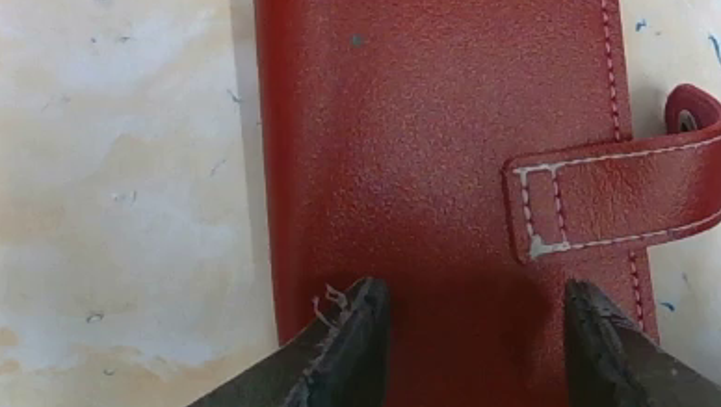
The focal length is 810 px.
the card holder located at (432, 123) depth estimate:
14.9 cm
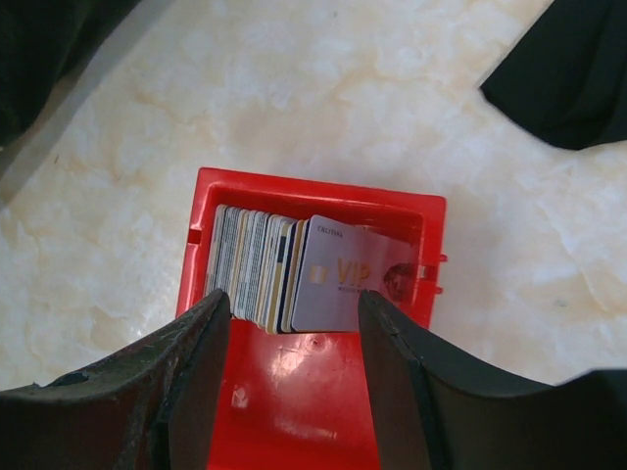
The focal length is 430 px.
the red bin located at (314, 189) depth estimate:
19.8 cm
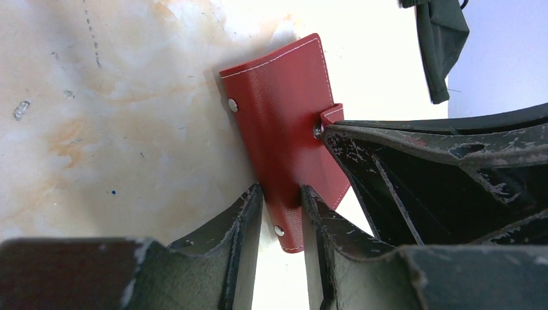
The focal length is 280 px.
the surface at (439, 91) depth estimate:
39.0 cm
